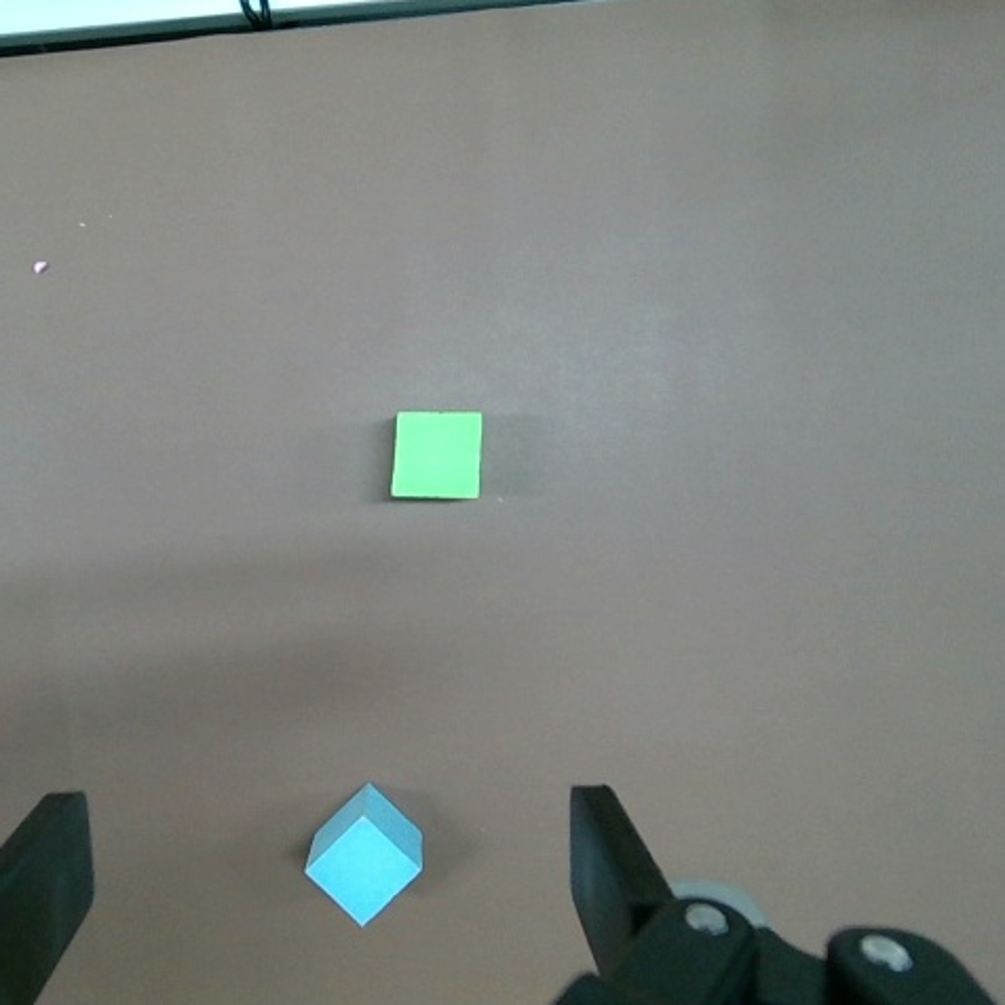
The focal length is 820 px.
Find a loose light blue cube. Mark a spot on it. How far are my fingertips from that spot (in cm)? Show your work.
Where the fingertips would meet: pixel (333, 799), depth ≈ 16.4 cm
Loose light blue cube: pixel (364, 854), depth ≈ 58.1 cm
Ahead = object depth - fingertip depth = 58.1 - 16.4 = 41.7 cm
Right of the fingertips ≈ -0.5 cm
Down from the fingertips ≈ 19.2 cm
Total distance = √(ahead² + right² + down²) = √(41.7² + (-0.5)² + 19.2²) = 45.9 cm
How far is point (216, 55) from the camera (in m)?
0.608
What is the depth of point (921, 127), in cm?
59.1
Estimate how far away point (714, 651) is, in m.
0.618
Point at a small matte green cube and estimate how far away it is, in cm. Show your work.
Location: (435, 454)
Edges: (393, 456), (482, 456)
Span in the image = 482 - 393 = 89 px
Real span ≈ 6.1 cm
Distance = focal length × real span / span in the image = 820 × 6.1 / 89 = 56.2 cm
